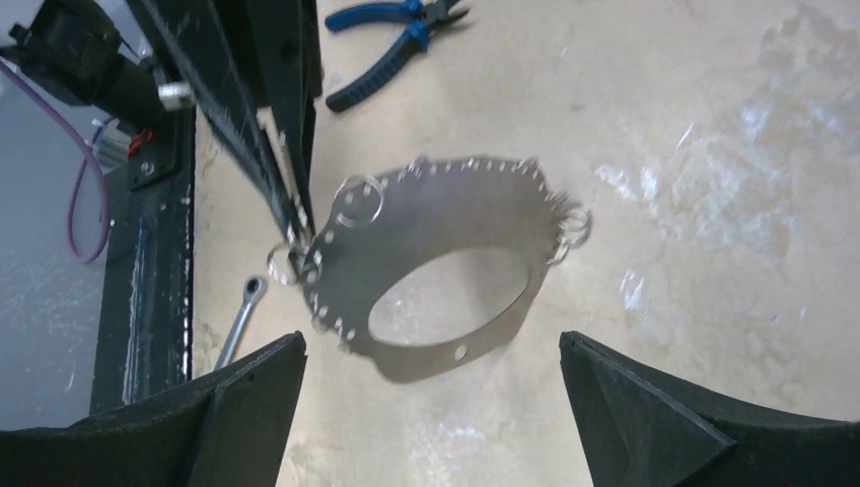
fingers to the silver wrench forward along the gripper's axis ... 15.7 cm.
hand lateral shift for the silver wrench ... Left: 15.6 cm.
